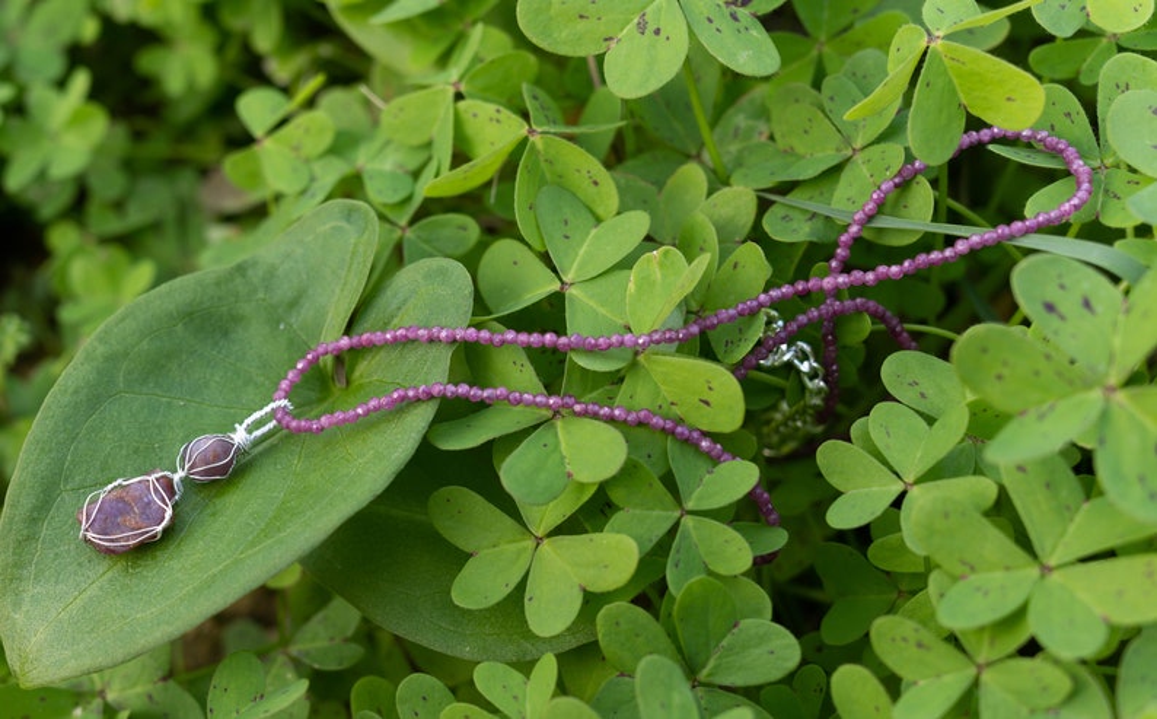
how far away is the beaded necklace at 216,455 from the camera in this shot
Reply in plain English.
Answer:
That's 14.5 inches.
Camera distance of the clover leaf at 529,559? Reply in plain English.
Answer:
The depth is 14.3 inches.
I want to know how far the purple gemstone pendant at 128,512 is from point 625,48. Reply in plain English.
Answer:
Close to 6.2 inches.
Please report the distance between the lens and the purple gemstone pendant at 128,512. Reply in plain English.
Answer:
Maybe 14.2 inches.
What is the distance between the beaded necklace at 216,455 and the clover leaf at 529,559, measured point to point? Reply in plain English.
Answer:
Around 3.0 inches, point to point.
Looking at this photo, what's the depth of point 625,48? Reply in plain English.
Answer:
Roughly 15.1 inches from the viewpoint.
